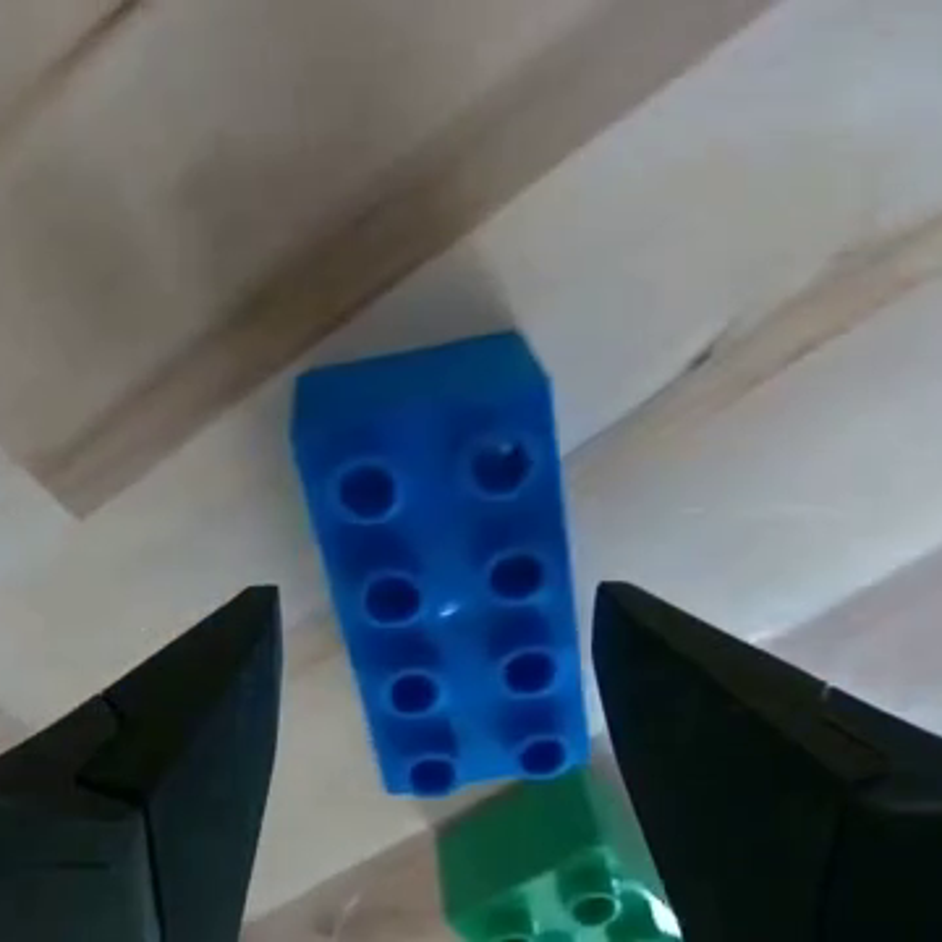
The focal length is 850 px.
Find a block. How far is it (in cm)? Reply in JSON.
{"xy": [545, 862], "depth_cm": 14.3}
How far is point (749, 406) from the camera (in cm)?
12.1
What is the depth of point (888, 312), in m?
0.115
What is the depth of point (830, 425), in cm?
12.2
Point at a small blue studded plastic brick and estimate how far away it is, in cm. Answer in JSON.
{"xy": [422, 427], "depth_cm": 9.9}
